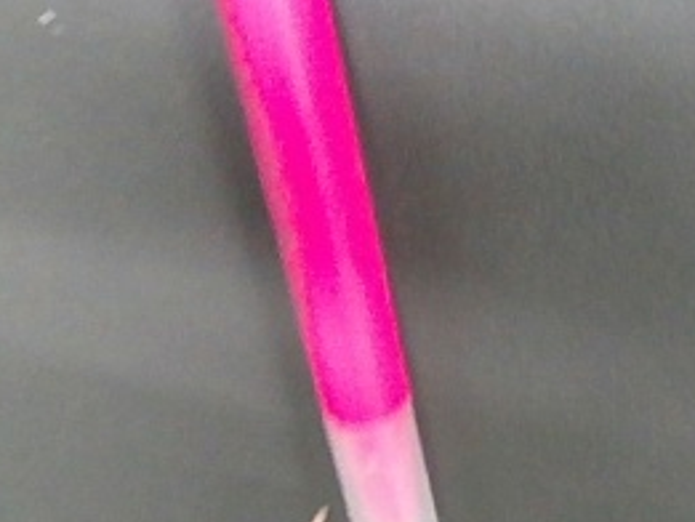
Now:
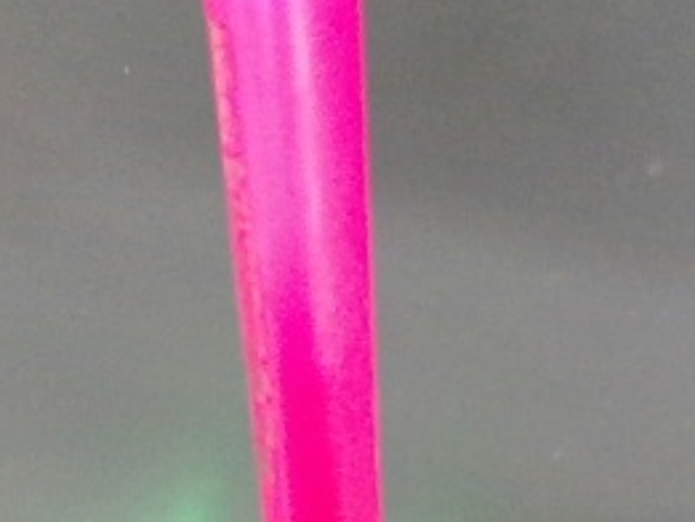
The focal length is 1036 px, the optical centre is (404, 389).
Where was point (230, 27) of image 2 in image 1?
moved
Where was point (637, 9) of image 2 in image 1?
out of view
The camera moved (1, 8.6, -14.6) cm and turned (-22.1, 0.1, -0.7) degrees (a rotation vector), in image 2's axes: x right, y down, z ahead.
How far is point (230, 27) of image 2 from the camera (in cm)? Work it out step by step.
In image 1: it moved, so can't triangulate
Estimated depth ≈ 7.7 cm
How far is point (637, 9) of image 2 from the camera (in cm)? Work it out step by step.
In image 1: out of view, so can't triangulate
Estimated depth ≈ 34.5 cm
